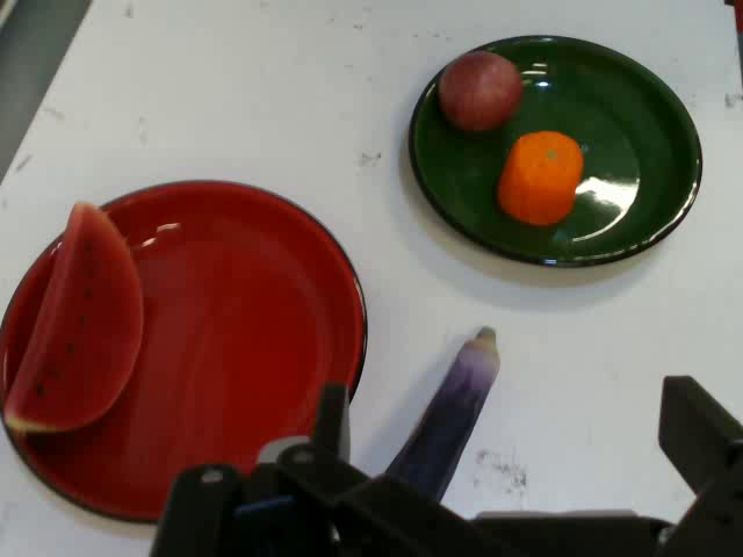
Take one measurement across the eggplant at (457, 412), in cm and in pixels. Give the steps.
True size ~ 3.1 cm
Endpoints: (432, 398), (475, 423)
Size in pixels = sqrt((475 - 432)**2 + (423 - 398)**2) = 50 px
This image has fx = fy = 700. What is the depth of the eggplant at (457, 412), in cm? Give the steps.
Depth = focal length * true size / size in pixels = 700 * 3.1 / 50 = 43.4 cm
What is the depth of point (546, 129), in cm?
59.5
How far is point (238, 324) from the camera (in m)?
0.508
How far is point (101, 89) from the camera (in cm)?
62.2
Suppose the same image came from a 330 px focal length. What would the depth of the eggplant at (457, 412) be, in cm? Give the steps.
Depth = focal length * true size / size in pixels = 330 * 3.1 / 50 = 20.5 cm
